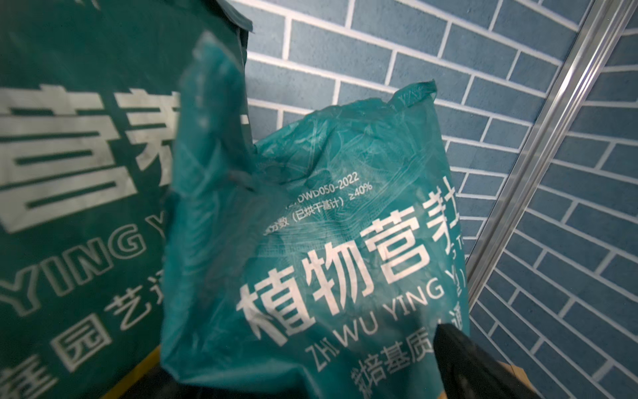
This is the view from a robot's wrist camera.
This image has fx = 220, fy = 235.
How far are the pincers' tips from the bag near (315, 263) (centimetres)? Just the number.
3.2
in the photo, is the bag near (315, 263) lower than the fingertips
no
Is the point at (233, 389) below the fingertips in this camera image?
yes
